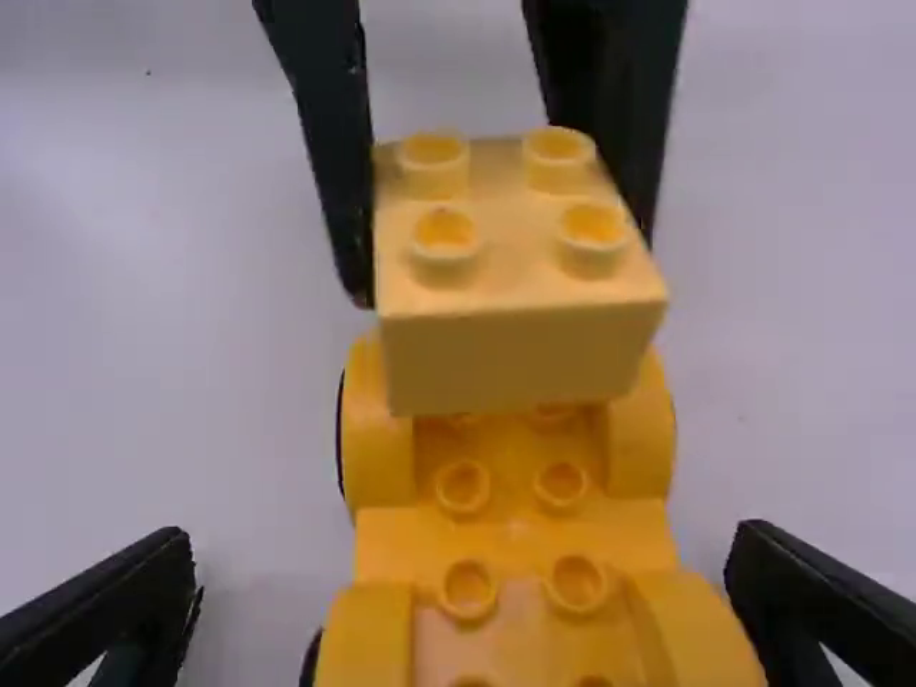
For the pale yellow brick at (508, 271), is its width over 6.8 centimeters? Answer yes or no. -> no
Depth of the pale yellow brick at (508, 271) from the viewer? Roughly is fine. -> roughly 6 centimeters
